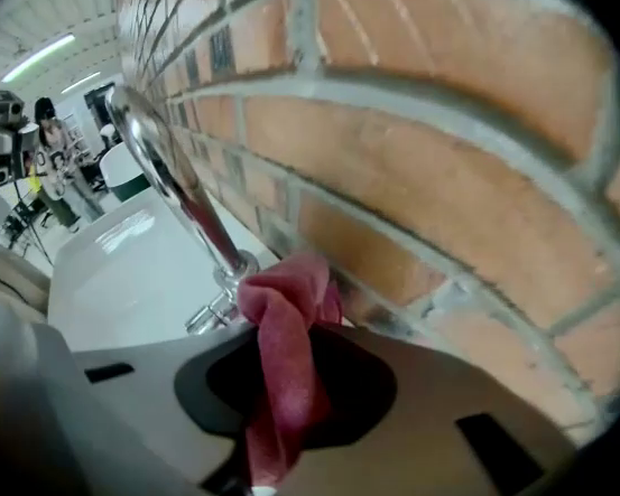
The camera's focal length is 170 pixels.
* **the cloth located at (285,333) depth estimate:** 7.7cm
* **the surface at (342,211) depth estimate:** 10.0cm
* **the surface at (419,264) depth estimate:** 8.6cm
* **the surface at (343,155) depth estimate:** 7.6cm
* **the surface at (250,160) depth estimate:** 12.9cm
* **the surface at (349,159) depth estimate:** 7.6cm
